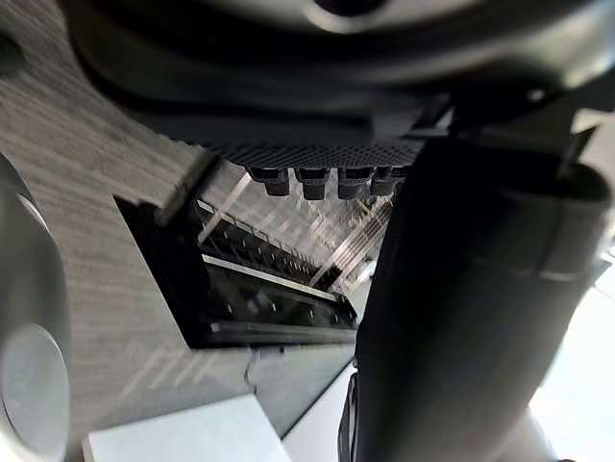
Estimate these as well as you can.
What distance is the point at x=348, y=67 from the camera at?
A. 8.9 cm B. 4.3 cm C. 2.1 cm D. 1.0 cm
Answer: B
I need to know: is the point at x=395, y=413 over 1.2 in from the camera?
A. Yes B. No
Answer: A
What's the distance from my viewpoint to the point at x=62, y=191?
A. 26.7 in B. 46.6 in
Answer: A
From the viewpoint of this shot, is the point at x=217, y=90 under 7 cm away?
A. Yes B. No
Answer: A
